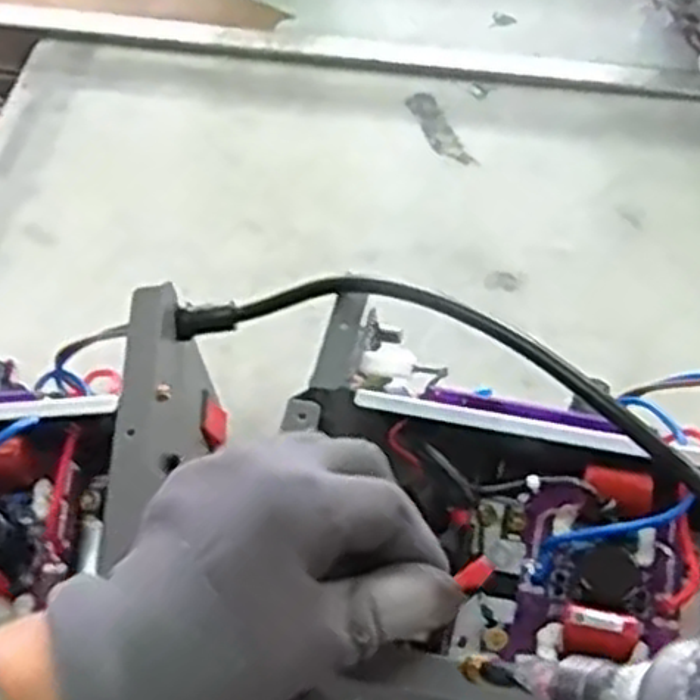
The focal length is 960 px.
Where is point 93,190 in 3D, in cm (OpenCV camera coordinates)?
(-18.3, -11.5, 69.3)

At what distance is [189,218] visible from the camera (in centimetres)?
68.2

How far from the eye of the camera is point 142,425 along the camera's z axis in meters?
0.42

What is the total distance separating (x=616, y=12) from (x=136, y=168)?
392mm

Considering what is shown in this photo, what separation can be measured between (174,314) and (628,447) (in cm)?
22.3

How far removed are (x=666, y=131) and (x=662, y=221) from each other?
0.08 metres

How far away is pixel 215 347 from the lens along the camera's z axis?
2.029 ft

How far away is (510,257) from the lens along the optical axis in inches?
24.93

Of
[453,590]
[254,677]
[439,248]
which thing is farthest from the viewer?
[439,248]

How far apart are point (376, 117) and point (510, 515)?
0.38 metres

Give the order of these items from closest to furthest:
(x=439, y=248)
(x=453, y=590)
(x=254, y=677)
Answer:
(x=254, y=677) < (x=453, y=590) < (x=439, y=248)

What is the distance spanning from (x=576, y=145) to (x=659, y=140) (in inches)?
2.26

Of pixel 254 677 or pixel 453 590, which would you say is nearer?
pixel 254 677

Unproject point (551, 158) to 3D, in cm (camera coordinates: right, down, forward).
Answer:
(14.4, -13.7, 67.5)

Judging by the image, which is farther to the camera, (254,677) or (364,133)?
(364,133)

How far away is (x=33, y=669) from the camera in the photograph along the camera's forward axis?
0.975 ft

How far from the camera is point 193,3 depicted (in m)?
0.78

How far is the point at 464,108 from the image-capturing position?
27.59 inches

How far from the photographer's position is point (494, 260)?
634mm

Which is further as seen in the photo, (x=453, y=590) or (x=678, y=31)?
(x=678, y=31)

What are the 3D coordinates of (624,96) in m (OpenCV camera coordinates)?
(0.201, -0.186, 0.693)

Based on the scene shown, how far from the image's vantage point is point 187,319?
47.4cm

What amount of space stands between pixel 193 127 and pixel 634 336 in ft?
1.18
